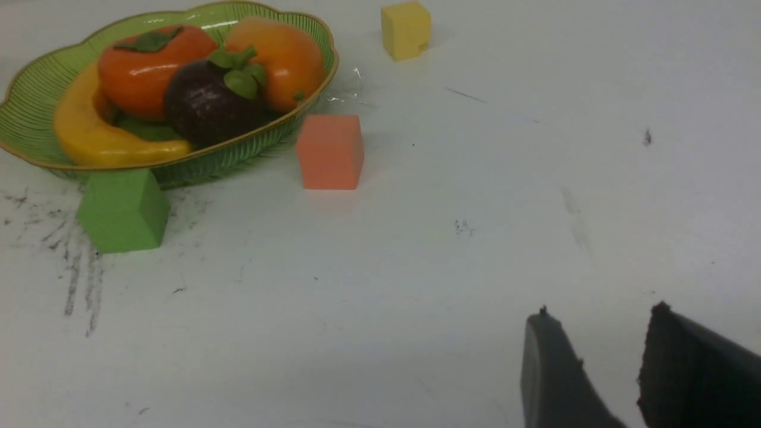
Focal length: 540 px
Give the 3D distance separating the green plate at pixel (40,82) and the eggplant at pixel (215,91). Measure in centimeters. 17 cm
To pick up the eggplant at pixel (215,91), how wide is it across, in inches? 3 in
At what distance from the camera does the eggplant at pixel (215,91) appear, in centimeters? 36 cm
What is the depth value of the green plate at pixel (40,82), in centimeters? 42 cm
